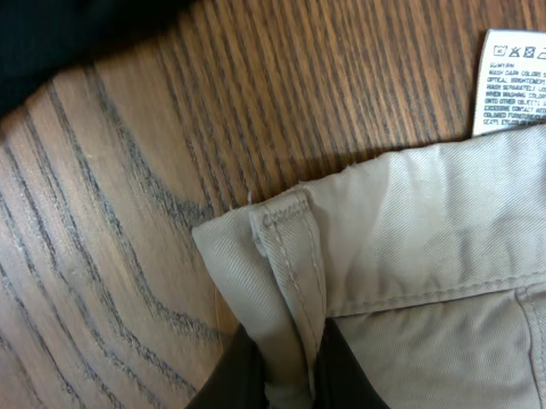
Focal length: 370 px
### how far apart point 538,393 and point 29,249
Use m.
0.148

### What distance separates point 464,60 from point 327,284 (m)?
0.068

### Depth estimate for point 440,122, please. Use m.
0.092

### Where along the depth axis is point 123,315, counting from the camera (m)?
0.099

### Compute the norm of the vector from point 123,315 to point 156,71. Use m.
0.062

